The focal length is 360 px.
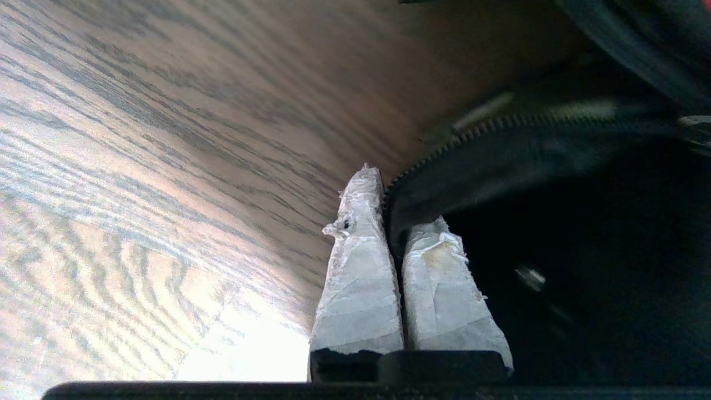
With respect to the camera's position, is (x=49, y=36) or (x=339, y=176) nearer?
(x=49, y=36)

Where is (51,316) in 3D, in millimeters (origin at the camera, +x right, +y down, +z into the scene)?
(-177, 66, 207)

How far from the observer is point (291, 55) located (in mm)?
162

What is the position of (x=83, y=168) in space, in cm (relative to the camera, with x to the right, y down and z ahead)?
(-12.9, -1.6, 16.8)

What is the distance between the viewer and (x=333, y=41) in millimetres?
163

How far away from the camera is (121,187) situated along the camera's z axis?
17.6 centimetres

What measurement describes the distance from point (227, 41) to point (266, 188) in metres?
0.07

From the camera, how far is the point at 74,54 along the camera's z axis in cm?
14.5

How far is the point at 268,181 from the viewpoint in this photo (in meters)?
0.19

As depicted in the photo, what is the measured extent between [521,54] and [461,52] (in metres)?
0.03

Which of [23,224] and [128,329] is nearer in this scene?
[23,224]

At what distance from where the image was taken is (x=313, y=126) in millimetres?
181

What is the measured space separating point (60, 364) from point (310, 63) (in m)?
0.25

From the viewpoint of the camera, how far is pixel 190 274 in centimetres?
20.9

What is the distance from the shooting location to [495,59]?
0.18 meters

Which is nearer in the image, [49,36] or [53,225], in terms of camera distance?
[49,36]

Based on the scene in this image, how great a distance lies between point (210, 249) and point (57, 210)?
74 millimetres

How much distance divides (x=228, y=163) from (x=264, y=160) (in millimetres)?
18

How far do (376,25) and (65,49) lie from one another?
0.424 ft

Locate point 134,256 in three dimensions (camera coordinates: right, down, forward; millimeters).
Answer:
(-122, 30, 196)

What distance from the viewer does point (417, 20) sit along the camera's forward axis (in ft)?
0.54
